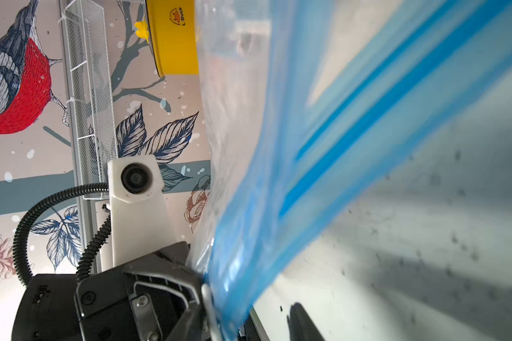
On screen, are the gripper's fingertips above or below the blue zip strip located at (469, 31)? below
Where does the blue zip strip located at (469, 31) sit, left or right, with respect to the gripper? right
